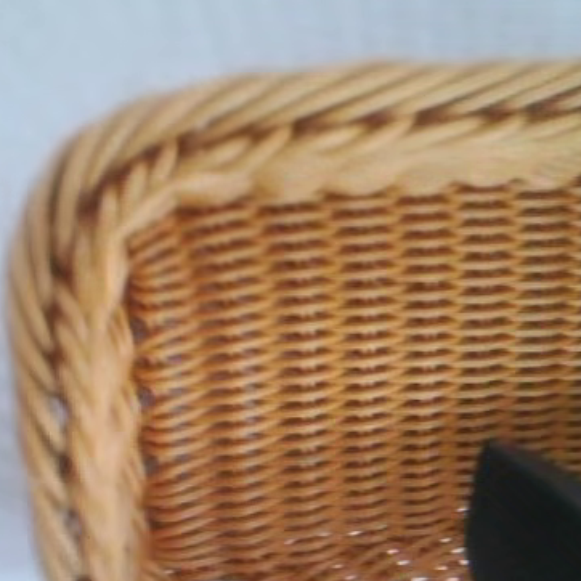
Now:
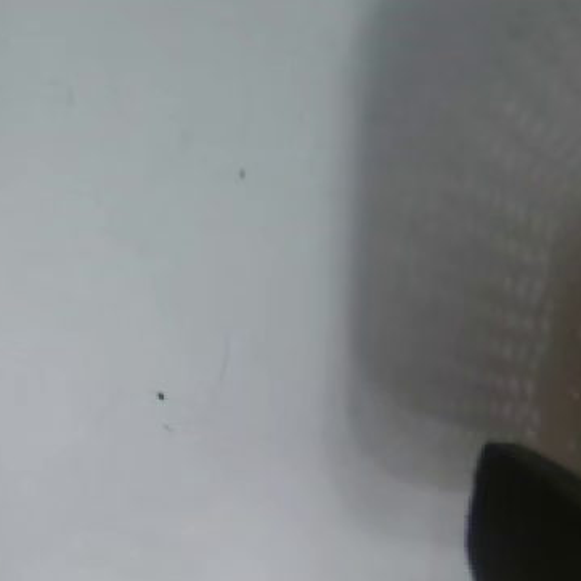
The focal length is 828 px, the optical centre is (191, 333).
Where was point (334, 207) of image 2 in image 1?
out of view
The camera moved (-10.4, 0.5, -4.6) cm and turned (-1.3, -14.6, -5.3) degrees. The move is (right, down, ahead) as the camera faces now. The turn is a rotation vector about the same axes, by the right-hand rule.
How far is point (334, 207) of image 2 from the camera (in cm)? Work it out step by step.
Match in image 1: out of view, so can't triangulate
Depth ≈ 26.5 cm
